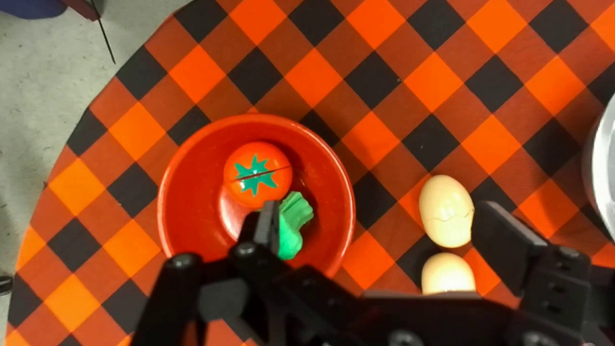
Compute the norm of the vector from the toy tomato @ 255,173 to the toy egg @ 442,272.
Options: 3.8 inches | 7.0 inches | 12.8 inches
7.0 inches
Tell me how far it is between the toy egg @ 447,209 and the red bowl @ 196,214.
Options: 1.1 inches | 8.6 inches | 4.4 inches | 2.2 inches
8.6 inches
